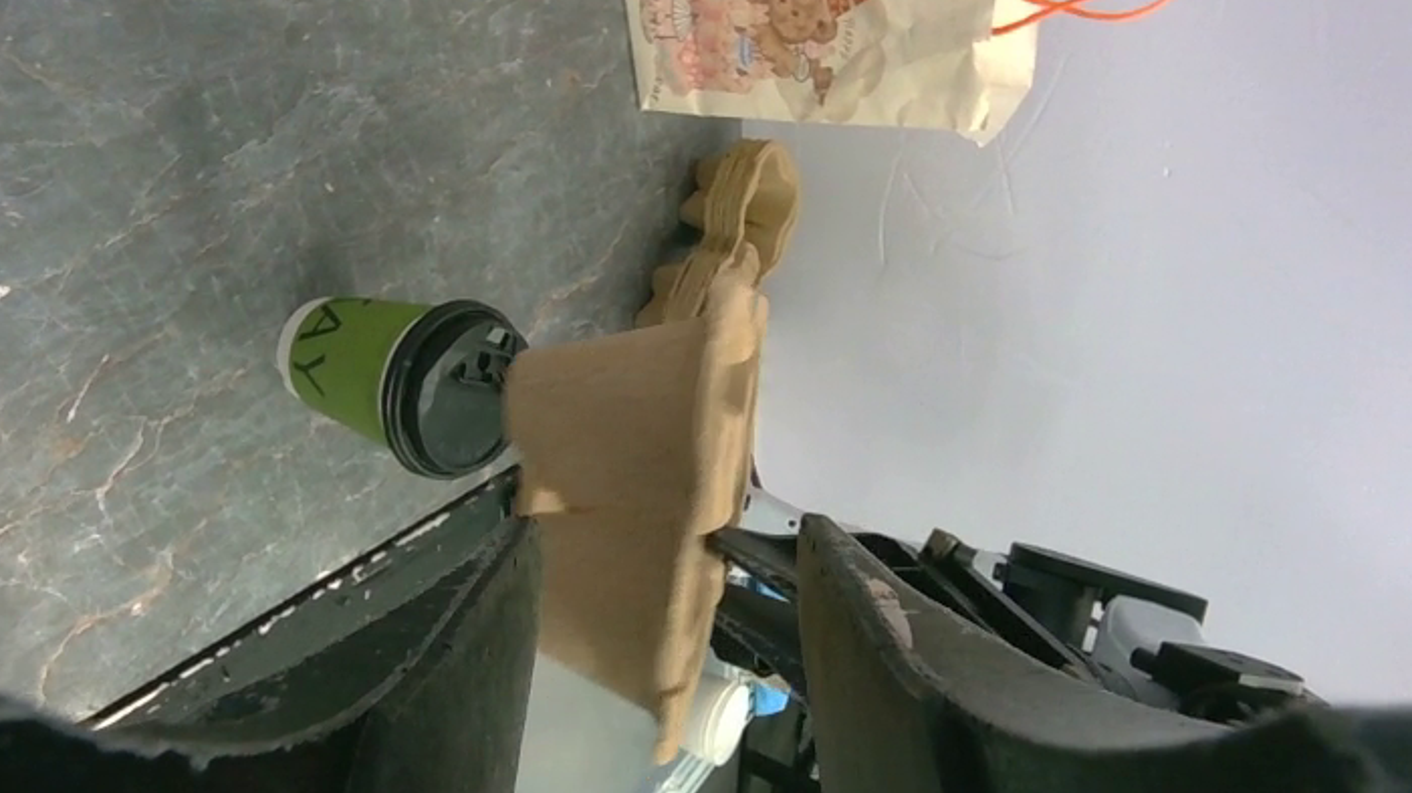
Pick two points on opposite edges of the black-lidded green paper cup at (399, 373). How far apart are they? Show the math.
Real size: about 7.7 cm
Edges: (398, 460), (401, 303)
Size in the image = sqrt((401 - 398)^2 + (460 - 303)^2) = 157 px
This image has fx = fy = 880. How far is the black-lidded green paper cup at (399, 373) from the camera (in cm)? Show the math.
Distance from the camera = focal length * real size / size in the image = 880 * 7.7 / 157 = 43.2 cm
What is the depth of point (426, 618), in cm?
9.3
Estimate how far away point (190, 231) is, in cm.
40.8
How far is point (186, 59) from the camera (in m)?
0.39
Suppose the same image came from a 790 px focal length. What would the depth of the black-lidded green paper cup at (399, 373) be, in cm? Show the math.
Distance from the camera = focal length * real size / size in the image = 790 * 7.7 / 157 = 38.7 cm
